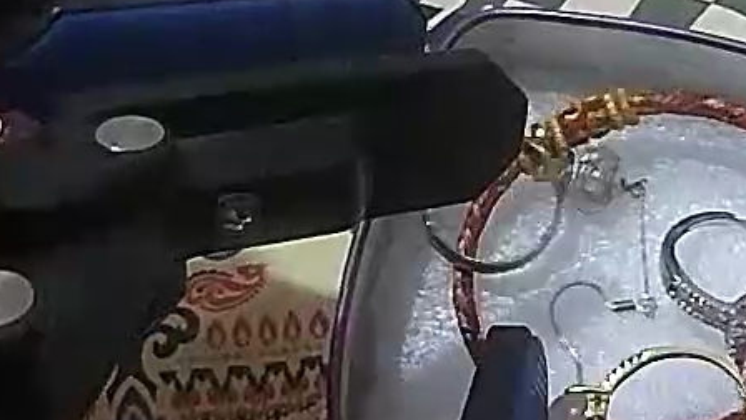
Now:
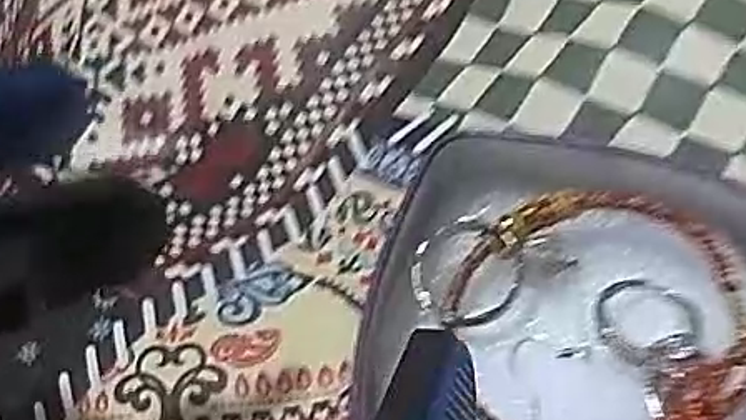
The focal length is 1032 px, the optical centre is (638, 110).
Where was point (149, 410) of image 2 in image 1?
hidden
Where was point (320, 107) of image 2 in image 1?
out of view
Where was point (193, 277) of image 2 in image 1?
hidden
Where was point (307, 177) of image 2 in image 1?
hidden
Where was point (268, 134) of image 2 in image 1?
hidden
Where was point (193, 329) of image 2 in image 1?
hidden
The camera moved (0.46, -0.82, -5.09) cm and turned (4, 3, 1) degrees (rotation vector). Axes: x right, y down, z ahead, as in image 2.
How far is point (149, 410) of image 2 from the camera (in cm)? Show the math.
Same point in image 1: hidden, so can't triangulate
Depth by eye ~ 22.0 cm
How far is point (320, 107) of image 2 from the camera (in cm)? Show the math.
Same point in image 1: out of view, so can't triangulate
Depth by eye ~ 29.7 cm
